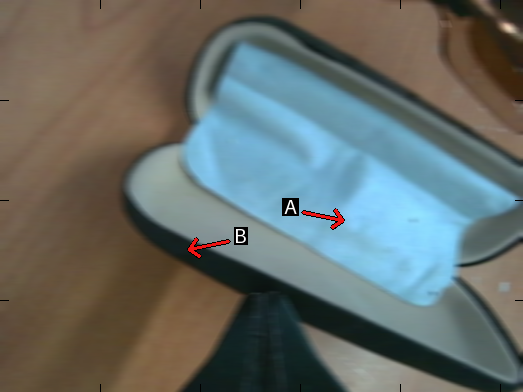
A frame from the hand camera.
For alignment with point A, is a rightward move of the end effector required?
yes
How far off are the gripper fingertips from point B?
2.9 centimeters
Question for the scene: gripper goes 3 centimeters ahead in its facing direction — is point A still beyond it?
yes
